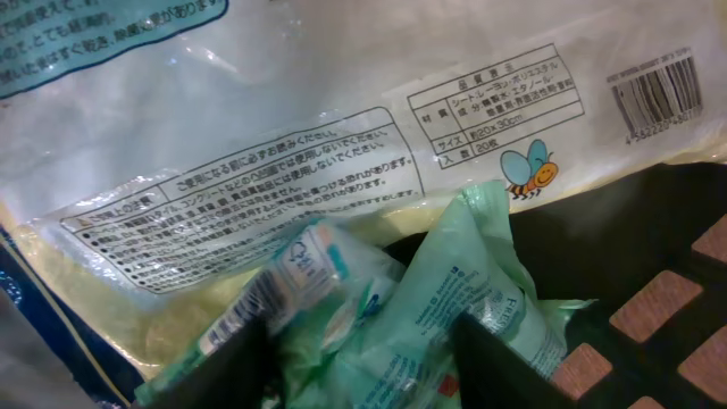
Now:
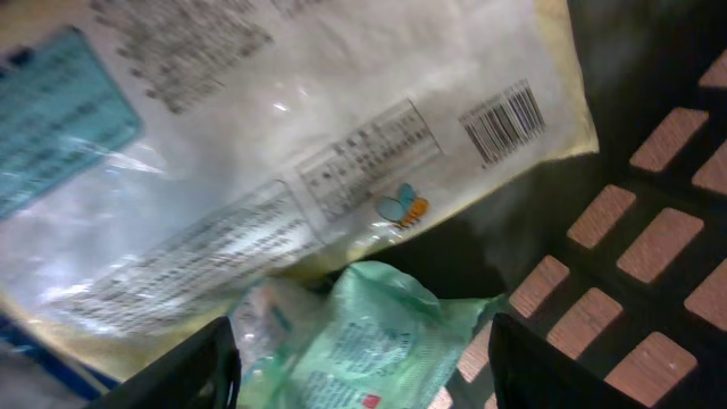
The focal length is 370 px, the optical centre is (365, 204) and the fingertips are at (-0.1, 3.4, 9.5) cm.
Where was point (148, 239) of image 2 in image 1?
[203, 150]
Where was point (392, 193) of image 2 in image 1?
[522, 149]
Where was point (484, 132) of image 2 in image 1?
[633, 100]
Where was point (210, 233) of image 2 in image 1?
[286, 155]
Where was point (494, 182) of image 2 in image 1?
[635, 164]
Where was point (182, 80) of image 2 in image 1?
out of view
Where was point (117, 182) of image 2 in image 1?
[177, 73]
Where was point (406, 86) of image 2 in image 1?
[553, 26]
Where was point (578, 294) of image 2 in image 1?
[721, 322]
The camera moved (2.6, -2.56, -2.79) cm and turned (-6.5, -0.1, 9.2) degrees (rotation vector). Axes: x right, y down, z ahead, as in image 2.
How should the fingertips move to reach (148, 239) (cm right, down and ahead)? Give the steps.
Same point in image 1: (203, 150)
Lens distortion: small
Without the rotation = (203, 150) rotated by (6.5, 0.1, -9.2) degrees = (191, 134)
Shift in y = 134 - 239 = -105 px
Pixels from centre = 134 - 204 = -70 px
Depth = (focal length * move down - pixels from centre * move ahead) / shift = (370 * (-2.56) - (-70) * (-2.79)) / (-105) = (-947.2 - 195.3) / (-105) = -1142.5 / (-105) = 10.9 cm
Right of the camera = (x - centre x) * depth / focal length = (148 - 365) * 10.9 / 370 = -6.4 cm
Down from the camera = (y - centre y) * depth / focal length = (239 - 204) * 10.9 / 370 = 1.0 cm
From the fingertips = (right, down, depth) - fingertips = (-6.4, 1.0, 10.9) - (-0.1, 3.4, 9.5) = (-6.3, -2.4, 1.4) cm
Between the fingers? no
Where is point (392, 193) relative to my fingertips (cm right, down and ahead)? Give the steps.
Same point in image 1: (522, 149)
Lens distortion: small
Without the rotation = (522, 149) rotated by (6.5, 0.1, -9.2) degrees = (513, 80)
Shift in x = 513 - 392 = 121 px
Pixels from centre = 513 - 365 = 148 px
Depth = (focal length * move right - pixels from centre * move ahead) / shift = (370 * 2.6 - 148 * (-2.79)) / 121 = (962 - (-412.92)) / 121 = 1374.92 / 121 = 11.4 cm
Right of the camera = (x - centre x) * depth / focal length = (392 - 365) * 11.4 / 370 = 0.8 cm
Down from the camera = (y - centre y) * depth / focal length = (193 - 204) * 11.4 / 370 = -0.3 cm
From the fingertips = (right, down, depth) - fingertips = (0.8, -0.3, 11.4) - (-0.1, 3.4, 9.5) = (0.9, -3.7, 1.9) cm
Between the fingers? no
